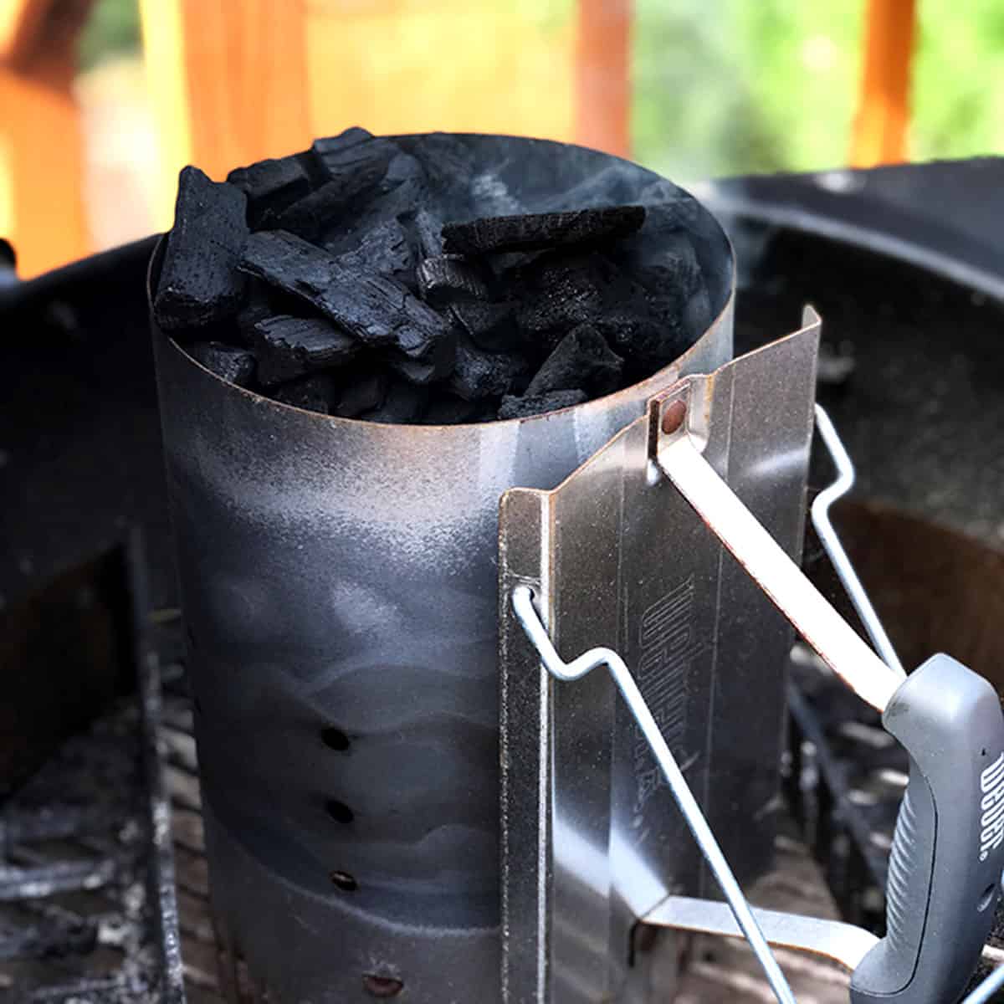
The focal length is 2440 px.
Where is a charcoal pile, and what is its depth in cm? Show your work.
Location: (427, 284)
Edges: (161, 268), (708, 296)
Apparent size = √((708 − 161)² + (296 − 268)²) = 548 px
True size ≈ 17.7 cm
Depth = focal length × true size / apparent size = 2440 × 17.7 / 548 = 78.8 cm
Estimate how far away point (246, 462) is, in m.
0.756
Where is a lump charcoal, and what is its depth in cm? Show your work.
Location: (347, 294)
Edges: (247, 244), (442, 342)
Apparent size = √((442 − 247)² + (342 − 244)²) = 218 px
True size ≈ 6.8 cm
Depth = focal length × true size / apparent size = 2440 × 6.8 / 218 = 76.1 cm
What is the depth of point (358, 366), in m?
0.786
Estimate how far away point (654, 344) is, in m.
0.800
